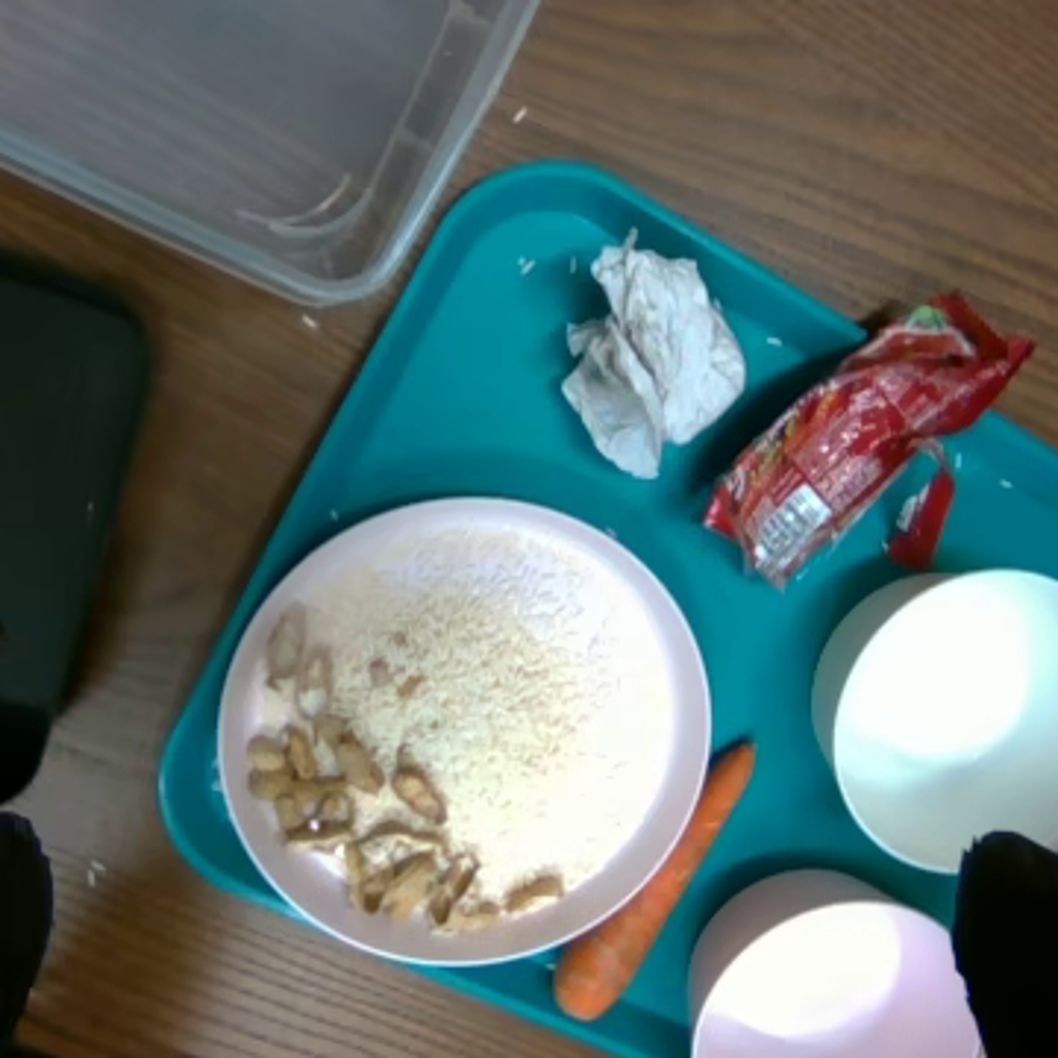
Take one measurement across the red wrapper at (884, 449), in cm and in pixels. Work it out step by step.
Actual span ≈ 12.1 cm
Edges: (774, 584), (986, 325)
Span in pixels = √((986 − 774)² + (584 − 325)²) = 335 px
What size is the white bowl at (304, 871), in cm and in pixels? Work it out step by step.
Actual span ≈ 18.7 cm
Edges: (218, 731), (709, 731)
Span in pixels = 709 − 218 = 491 px
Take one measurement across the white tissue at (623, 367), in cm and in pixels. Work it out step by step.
Actual span ≈ 6.1 cm
Edges: (576, 411), (706, 292)
Span in pixels = √((706 − 576)² + (411 − 292)²) = 176 px
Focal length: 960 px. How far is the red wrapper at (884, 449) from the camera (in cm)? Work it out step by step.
Depth = focal length × actual span / span in pixels = 960 × 12.1 / 335 = 34.7 cm
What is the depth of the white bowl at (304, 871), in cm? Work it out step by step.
Depth = focal length × actual span / span in pixels = 960 × 18.7 / 491 = 36.6 cm
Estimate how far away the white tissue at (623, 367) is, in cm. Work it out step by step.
Depth = focal length × actual span / span in pixels = 960 × 6.1 / 176 = 33.3 cm
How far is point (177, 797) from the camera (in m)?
0.36
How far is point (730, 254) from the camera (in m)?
0.35
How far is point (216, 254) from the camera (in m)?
0.34
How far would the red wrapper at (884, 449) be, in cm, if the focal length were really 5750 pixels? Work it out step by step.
Depth = focal length × actual span / span in pixels = 5750 × 12.1 / 335 = 207.7 cm
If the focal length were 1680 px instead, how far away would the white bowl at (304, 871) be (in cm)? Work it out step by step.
Depth = focal length × actual span / span in pixels = 1680 × 18.7 / 491 = 64.0 cm
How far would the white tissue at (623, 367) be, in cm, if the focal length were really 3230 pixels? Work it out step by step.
Depth = focal length × actual span / span in pixels = 3230 × 6.1 / 176 = 111.9 cm
